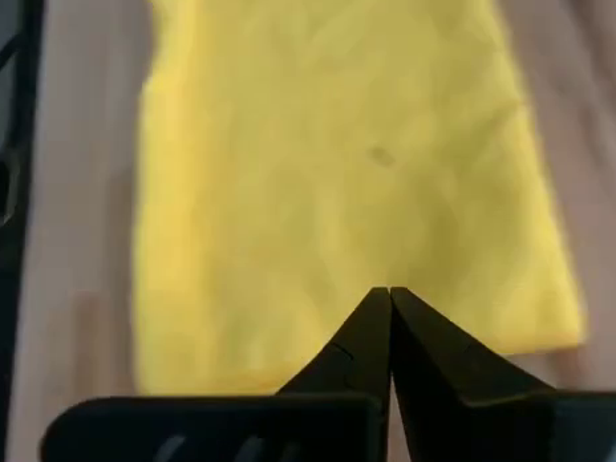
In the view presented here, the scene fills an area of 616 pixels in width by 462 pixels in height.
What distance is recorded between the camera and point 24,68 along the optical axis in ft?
0.988

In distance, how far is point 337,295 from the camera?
7.59 inches

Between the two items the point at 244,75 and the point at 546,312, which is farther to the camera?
the point at 244,75

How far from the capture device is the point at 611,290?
0.519ft

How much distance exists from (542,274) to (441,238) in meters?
0.043

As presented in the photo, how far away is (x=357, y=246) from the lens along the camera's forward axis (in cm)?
19.6

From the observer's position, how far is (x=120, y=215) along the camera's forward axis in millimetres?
244

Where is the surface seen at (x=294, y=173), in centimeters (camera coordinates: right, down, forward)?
(-0.6, -2.9, 21.8)

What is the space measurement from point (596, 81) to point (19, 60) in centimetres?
34.7

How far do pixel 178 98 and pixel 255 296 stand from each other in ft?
0.419

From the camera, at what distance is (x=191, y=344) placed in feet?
0.685

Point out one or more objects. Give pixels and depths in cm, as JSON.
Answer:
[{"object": "towel", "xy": [344, 165], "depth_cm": 21.0}]

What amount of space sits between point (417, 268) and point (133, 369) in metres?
0.144

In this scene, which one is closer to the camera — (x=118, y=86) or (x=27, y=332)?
(x=27, y=332)

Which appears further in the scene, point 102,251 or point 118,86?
point 118,86

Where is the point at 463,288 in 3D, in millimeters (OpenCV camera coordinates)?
(66, 24, 176)

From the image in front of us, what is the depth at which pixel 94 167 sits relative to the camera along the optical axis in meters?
0.260

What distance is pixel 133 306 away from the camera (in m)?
0.225
